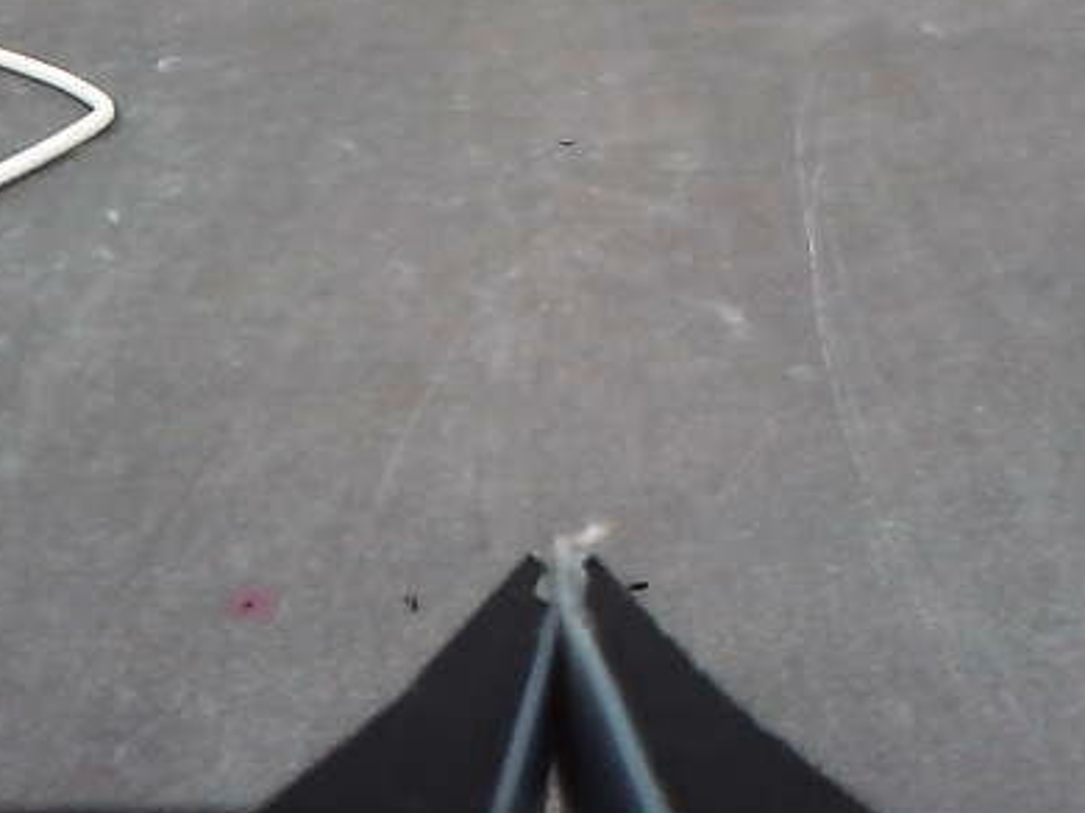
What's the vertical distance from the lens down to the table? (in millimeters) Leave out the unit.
212
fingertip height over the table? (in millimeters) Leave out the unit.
116
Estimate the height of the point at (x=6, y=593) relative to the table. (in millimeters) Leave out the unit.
0
